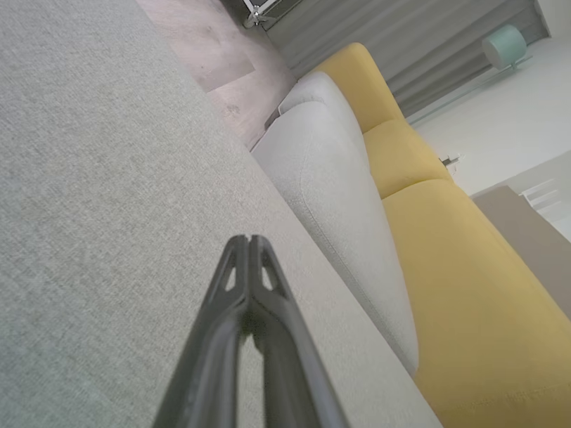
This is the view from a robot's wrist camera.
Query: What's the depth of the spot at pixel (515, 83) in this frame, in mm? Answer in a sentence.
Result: In camera coordinates, the spot at pixel (515, 83) has a depth of 2763 mm.
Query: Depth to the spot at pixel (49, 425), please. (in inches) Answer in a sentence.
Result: Seen from the camera, the spot at pixel (49, 425) lies at a depth of 4.1 in.
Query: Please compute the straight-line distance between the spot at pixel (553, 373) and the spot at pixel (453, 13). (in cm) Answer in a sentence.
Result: The actual distance between the spot at pixel (553, 373) and the spot at pixel (453, 13) is close to 330.4 cm.
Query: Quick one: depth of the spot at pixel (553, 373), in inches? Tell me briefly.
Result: The spot at pixel (553, 373) sits 28.9 in from the camera.
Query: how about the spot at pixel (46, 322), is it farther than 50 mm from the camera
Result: yes
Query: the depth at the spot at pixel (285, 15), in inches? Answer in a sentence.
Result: The spot at pixel (285, 15) appears at a camera distance of 125.8 in.
